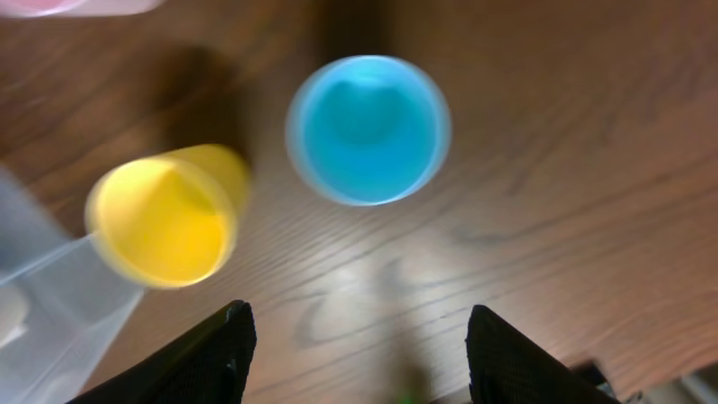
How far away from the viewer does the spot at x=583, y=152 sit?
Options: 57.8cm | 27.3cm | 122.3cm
27.3cm
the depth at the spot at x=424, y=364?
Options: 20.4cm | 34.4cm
34.4cm
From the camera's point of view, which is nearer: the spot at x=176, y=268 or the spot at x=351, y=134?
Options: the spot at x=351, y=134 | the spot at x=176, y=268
the spot at x=176, y=268
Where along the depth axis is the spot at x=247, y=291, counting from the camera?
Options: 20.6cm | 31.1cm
31.1cm
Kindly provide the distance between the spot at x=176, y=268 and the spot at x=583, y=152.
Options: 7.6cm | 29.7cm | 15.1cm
29.7cm
